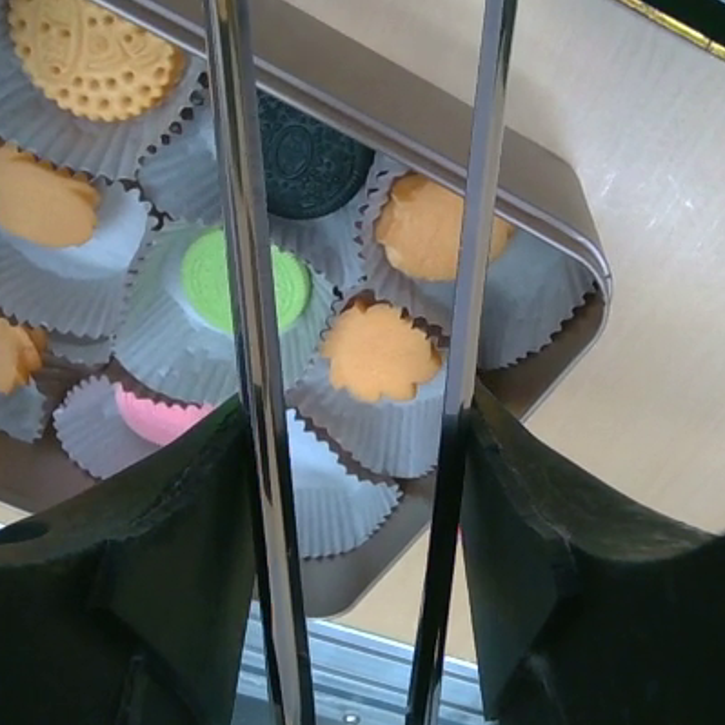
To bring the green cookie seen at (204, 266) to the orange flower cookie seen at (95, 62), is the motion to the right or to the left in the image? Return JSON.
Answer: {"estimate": "left"}
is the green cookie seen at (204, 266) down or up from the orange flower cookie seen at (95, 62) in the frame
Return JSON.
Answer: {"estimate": "down"}
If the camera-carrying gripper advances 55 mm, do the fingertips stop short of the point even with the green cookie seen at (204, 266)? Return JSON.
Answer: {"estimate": true}
